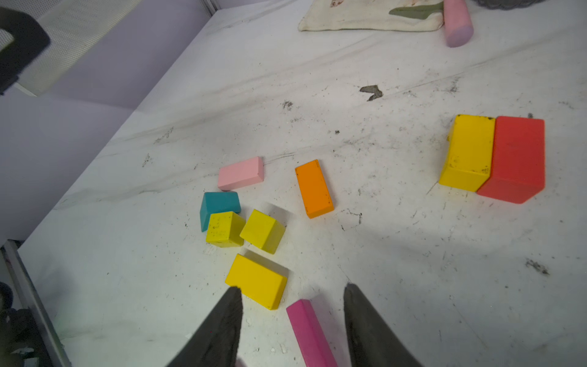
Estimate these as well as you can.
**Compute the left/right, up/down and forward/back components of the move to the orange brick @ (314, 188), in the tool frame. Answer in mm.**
28 right, then 23 down, then 132 forward

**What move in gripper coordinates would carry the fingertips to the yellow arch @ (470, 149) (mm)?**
154 right, then 29 up, then 102 forward

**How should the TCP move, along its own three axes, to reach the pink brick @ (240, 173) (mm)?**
61 left, then 29 down, then 180 forward

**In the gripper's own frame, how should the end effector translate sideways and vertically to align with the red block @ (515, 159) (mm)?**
176 right, then 27 up

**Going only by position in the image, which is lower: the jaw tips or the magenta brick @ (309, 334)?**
the magenta brick @ (309, 334)

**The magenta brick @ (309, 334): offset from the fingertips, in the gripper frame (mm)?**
16 right, then 81 down, then 27 forward

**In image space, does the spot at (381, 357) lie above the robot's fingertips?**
no

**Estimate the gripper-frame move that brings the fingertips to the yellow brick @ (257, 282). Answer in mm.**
29 left, then 85 down, then 73 forward

